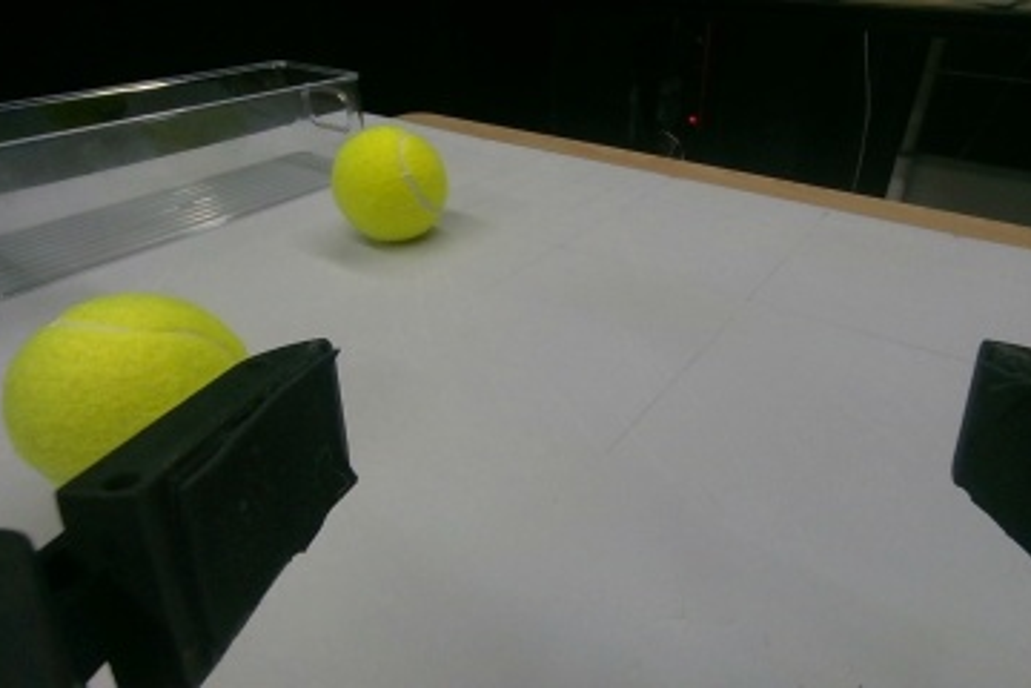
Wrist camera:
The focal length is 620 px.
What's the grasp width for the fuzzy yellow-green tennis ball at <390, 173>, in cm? 6.3 cm
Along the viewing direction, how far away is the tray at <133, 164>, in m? 0.345 m
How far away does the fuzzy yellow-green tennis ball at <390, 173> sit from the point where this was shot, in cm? 34.4 cm
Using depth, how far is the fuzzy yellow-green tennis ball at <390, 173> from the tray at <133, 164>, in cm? 14.5 cm
